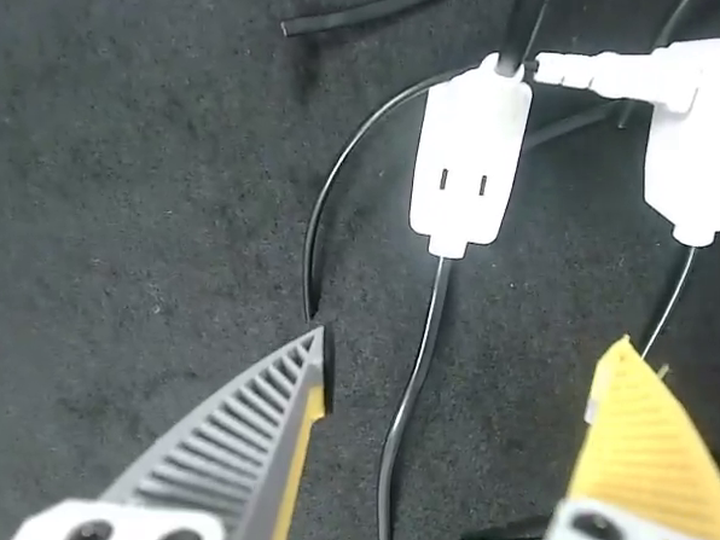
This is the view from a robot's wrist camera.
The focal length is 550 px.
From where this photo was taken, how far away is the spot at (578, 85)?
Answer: 15.1 centimeters
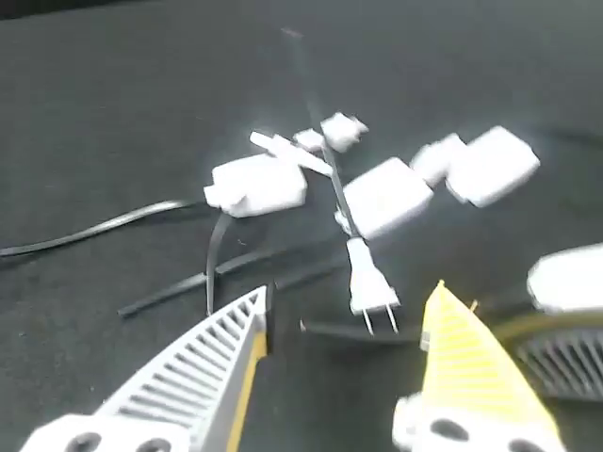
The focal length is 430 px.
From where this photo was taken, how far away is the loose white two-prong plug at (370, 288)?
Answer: 23.5 centimeters
